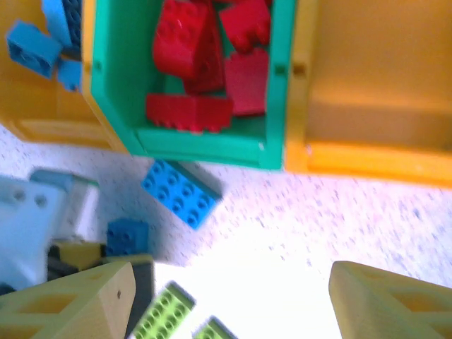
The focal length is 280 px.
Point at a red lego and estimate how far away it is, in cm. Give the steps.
Pixel: (195, 113)
Edge pixels: (188, 129), (189, 96)
Size in pixels = sqrt((189 - 188)^2 + (129 - 96)^2) = 33 px
Physical size ≈ 2.2 cm
Distance from the camera = focal length * physical size / size in pixels = 280 * 2.2 / 33 = 18.7 cm
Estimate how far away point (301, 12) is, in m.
0.135
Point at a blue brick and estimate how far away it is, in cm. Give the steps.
Pixel: (168, 181)
Edge pixels: (150, 169), (208, 213)
Size in pixels = sqrt((208 - 150)^2 + (213 - 169)^2) = 73 px
Physical size ≈ 6.1 cm
Distance from the camera = focal length * physical size / size in pixels = 280 * 6.1 / 73 = 23.4 cm
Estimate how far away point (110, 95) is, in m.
0.177
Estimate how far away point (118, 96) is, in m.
0.185
